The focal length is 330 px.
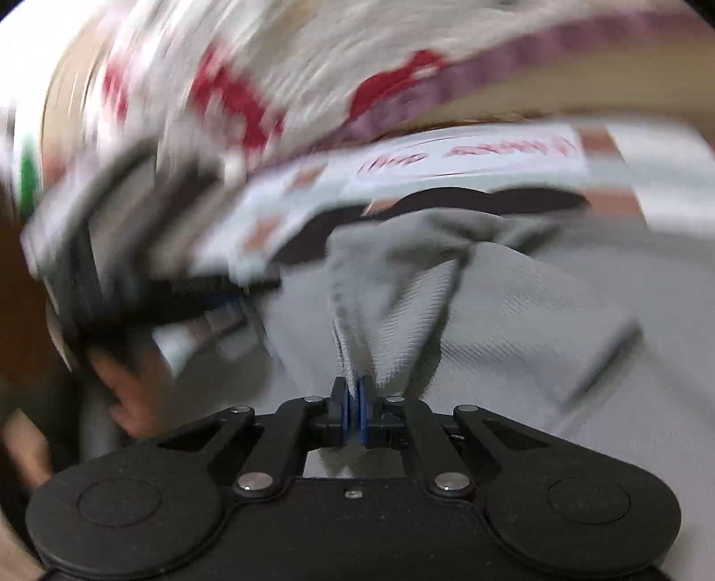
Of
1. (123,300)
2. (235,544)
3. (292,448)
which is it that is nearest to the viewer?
(235,544)

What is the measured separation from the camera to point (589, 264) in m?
0.182

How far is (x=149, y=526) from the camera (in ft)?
0.127

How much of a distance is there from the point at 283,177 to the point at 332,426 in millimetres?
554

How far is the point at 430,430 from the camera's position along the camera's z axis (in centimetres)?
7.7

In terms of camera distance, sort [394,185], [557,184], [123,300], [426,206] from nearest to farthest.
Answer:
[123,300]
[557,184]
[426,206]
[394,185]

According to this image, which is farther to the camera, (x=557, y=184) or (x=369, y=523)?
(x=557, y=184)

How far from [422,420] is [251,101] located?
62.8cm

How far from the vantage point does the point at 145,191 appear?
1.525 feet

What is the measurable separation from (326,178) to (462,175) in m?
0.216

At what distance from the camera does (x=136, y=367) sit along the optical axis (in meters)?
0.197

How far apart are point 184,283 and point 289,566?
0.205 meters

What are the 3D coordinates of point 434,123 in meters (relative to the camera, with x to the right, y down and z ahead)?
(0.117, -0.269, 0.419)

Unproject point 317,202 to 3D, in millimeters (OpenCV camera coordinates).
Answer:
(-48, -141, 424)

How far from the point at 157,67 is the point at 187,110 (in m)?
0.143

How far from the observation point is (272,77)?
1.477 feet

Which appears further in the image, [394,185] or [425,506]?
[394,185]

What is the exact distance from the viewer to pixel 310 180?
48.7 cm

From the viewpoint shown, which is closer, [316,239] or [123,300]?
[123,300]

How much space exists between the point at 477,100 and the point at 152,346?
18.27 inches

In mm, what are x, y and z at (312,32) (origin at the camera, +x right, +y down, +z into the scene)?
(-60, -405, 357)

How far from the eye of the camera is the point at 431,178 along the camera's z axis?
34.1 cm

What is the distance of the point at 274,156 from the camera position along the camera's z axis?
60.6 cm
